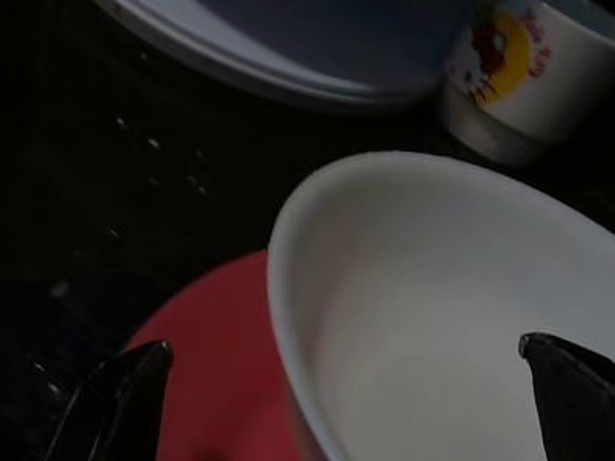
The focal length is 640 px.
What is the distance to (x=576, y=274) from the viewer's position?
0.620 ft

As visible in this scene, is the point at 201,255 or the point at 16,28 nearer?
the point at 201,255

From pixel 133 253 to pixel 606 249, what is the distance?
14.0 cm

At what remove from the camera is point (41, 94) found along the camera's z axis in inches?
8.96

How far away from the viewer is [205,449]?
5.26 inches

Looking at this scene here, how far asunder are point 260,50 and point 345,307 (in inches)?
6.82

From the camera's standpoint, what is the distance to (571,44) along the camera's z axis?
0.307 meters

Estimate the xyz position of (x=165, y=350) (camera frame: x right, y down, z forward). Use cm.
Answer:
(-2.2, 1.9, 9.9)

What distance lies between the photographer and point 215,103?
277 mm

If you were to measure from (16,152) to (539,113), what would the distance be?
25.0 centimetres

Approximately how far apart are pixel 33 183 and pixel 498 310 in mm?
145

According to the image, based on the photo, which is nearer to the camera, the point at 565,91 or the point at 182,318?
the point at 182,318

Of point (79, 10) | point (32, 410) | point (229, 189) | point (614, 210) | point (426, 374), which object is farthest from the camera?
point (614, 210)

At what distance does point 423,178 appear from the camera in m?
0.185

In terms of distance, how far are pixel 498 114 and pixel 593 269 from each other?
165 millimetres

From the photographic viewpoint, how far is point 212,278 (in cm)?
17.3

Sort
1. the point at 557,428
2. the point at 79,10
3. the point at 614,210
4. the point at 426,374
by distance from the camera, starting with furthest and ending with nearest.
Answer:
the point at 614,210
the point at 79,10
the point at 426,374
the point at 557,428

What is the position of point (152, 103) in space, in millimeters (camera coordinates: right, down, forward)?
(-62, -51, 255)

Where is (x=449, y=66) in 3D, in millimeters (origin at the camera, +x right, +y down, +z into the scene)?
(78, -90, 354)

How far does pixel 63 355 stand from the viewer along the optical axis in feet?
0.485

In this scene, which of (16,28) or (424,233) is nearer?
(424,233)

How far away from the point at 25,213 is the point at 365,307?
0.327ft

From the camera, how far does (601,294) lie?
185 millimetres
